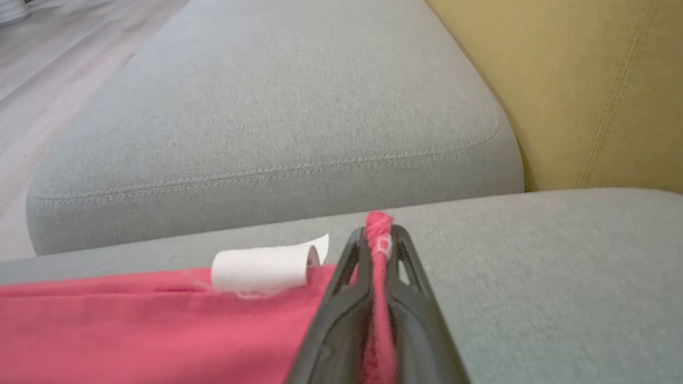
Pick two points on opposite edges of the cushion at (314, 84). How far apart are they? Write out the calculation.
True span ≈ 49.1 cm
Edges: (76, 116), (471, 64)
Apparent span = √((471 - 76)² + (116 - 64)²) = 398 px
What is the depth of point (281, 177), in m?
0.363
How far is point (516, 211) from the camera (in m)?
0.267
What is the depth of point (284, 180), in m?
0.363
